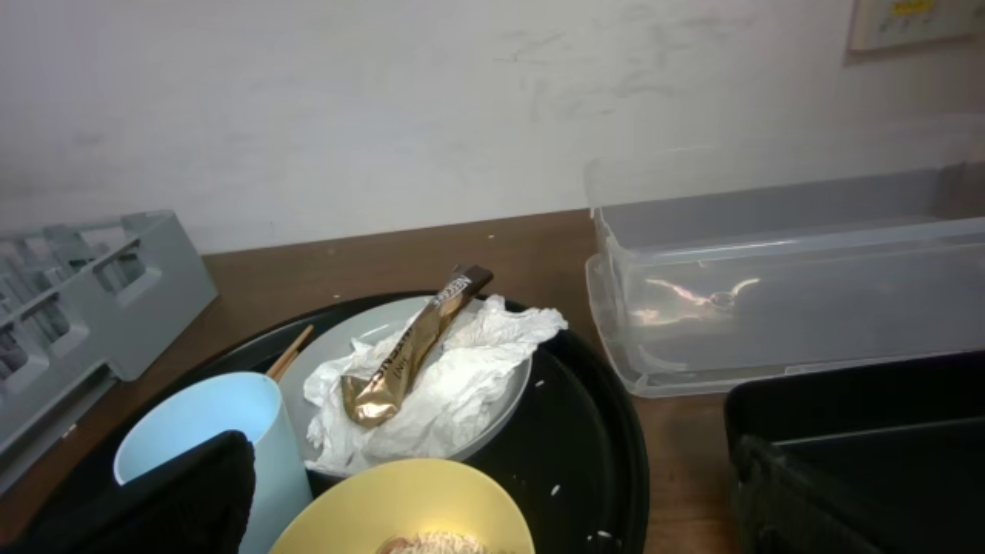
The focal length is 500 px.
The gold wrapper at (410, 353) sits 33.6 centimeters from the camera.
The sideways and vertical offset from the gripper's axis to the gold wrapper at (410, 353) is 5.4 centimeters left and 11.6 centimeters down.
